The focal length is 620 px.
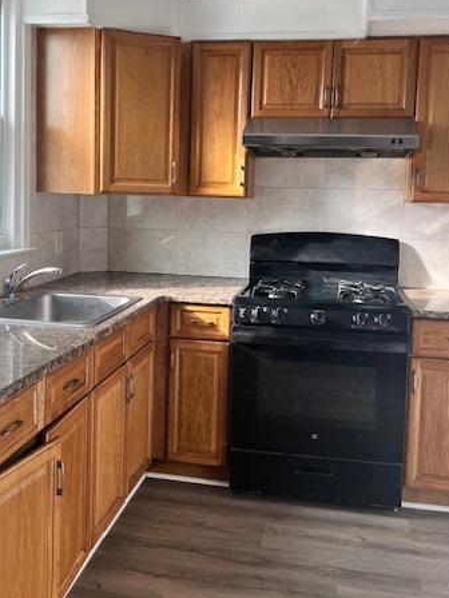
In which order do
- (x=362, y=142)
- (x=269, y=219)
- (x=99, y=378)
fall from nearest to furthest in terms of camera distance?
(x=99, y=378), (x=362, y=142), (x=269, y=219)

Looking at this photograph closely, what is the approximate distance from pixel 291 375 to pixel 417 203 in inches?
44.0

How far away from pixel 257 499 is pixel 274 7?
233 cm

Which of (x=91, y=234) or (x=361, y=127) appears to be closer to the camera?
(x=361, y=127)

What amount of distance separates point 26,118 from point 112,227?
89 cm

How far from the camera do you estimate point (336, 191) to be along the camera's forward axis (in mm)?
3246

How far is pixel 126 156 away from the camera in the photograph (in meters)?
2.95

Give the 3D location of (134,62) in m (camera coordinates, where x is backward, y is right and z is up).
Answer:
(-2.87, -0.43, 1.14)

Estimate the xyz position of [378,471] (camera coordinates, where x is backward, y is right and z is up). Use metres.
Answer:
(-2.79, 0.68, -0.75)

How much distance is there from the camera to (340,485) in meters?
2.82

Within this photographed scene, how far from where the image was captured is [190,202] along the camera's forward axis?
3.39 metres

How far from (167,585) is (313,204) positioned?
6.37 ft

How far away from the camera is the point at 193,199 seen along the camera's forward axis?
3.38 meters

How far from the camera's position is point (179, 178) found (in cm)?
305

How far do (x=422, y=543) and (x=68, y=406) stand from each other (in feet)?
5.24

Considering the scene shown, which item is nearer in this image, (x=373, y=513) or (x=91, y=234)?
(x=373, y=513)

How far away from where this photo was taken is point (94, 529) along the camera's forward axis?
89.9 inches

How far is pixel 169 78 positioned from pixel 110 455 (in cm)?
177

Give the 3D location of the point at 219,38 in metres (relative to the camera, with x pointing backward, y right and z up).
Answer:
(-2.96, -0.02, 1.29)

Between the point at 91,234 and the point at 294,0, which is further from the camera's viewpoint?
the point at 91,234

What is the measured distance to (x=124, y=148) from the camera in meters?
2.94

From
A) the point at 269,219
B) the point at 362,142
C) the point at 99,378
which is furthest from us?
the point at 269,219

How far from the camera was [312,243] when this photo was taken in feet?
10.8
